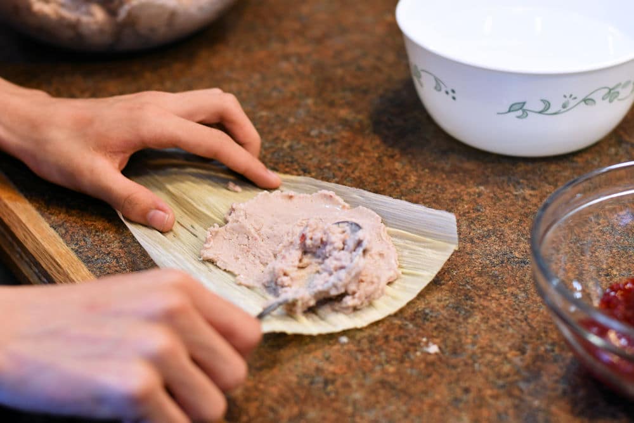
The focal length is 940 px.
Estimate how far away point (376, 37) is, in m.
0.76
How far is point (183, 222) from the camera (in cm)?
55.7
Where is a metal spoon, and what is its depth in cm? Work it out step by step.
Pixel: (286, 300)
Edge pixels: (260, 319), (353, 222)
Size in pixels = √((353 - 260)² + (319 - 222)²) = 134 px
Actual size ≈ 6.8 cm
Distance from the camera = focal length × actual size / size in pixels = 940 × 6.8 / 134 = 47.7 cm
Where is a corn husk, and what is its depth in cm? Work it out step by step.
Pixel: (212, 205)
Edge pixels: (123, 220), (438, 268)
Size in pixels = √((438 - 123)² + (268 - 220)²) = 319 px
Actual size ≈ 18.2 cm
Distance from the camera = focal length × actual size / size in pixels = 940 × 18.2 / 319 = 53.6 cm
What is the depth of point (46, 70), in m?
0.72
